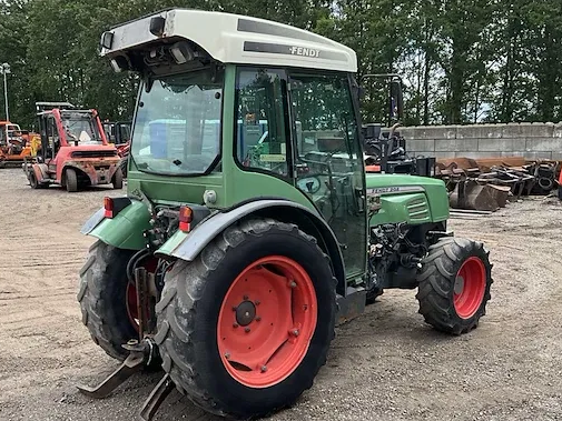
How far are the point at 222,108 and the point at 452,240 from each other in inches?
95.7

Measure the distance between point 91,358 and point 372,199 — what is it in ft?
8.07

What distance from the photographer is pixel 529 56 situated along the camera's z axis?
24043mm

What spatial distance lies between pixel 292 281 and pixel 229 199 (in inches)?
25.6

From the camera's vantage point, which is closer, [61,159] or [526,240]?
[526,240]

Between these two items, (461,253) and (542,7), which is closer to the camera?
(461,253)

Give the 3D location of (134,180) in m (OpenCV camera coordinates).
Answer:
(-0.99, -0.20, 4.07)

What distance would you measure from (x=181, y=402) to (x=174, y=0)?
33878mm

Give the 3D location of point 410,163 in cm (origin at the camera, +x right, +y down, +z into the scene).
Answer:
(277, -100, 1312)

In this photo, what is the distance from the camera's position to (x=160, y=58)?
3.65 meters

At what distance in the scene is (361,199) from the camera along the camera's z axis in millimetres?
4352

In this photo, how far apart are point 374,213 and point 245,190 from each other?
151 cm

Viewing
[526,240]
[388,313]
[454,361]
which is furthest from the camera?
[526,240]

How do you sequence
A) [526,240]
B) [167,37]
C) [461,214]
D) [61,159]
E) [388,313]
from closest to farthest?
[167,37]
[388,313]
[526,240]
[461,214]
[61,159]

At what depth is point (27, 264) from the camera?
8025 millimetres

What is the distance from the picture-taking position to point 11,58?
154ft

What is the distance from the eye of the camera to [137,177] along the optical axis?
404 centimetres

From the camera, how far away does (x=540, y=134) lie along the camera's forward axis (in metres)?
15.3

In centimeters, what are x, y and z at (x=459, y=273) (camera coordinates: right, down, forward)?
(146, 52, 501)

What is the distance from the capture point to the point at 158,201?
3.90m

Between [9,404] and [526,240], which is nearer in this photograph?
[9,404]

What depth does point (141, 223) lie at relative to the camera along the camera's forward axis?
3.96 metres

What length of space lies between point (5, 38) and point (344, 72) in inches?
1914
